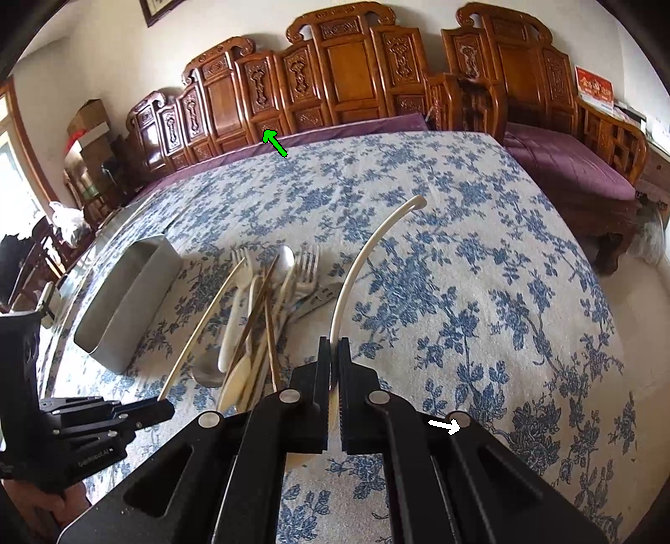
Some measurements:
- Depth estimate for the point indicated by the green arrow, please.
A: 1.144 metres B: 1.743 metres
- A
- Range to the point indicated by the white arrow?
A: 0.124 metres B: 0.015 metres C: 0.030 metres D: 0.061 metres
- D
